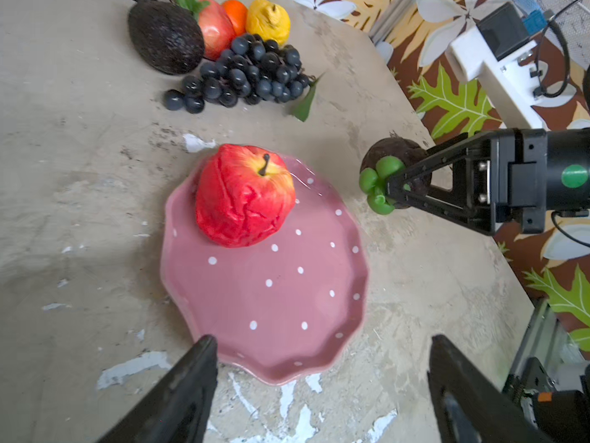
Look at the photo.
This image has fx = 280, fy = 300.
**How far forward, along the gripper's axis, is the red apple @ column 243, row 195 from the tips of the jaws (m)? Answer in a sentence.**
In the gripper's forward direction, the gap from the tips to the red apple @ column 243, row 195 measures 0.105 meters.

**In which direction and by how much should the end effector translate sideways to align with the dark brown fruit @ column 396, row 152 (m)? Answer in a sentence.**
The lateral shift required before the jaws line up with the dark brown fruit @ column 396, row 152 is 0.062 meters to the right.

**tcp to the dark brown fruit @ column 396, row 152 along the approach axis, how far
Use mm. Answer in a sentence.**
Along where the gripper points, the separation between its tips and the dark brown fruit @ column 396, row 152 is 166 millimeters.

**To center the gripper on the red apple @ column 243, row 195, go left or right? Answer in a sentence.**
With respect to the fingers, the red apple @ column 243, row 195 is located on the left.

